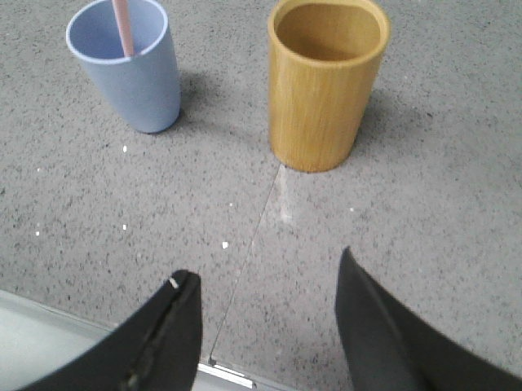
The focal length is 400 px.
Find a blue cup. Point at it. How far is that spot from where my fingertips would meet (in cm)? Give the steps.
Where the fingertips would meet: at (268, 296), depth ≈ 11.7 cm
Blue cup: at (140, 83), depth ≈ 32.1 cm
Forward = object depth - fingertip depth = 32.1 - 11.7 = 20.4 cm
Right of the fingertips ≈ -9.7 cm
Down from the fingertips ≈ -11.4 cm
Total distance = √(forward² + right² + down²) = √(20.4² + (-9.7)² + (-11.4)²) = 25.3 cm
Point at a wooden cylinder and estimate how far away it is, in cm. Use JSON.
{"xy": [327, 44], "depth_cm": 32.6}
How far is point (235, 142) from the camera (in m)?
0.387
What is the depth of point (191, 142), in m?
0.389
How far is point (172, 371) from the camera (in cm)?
8.6
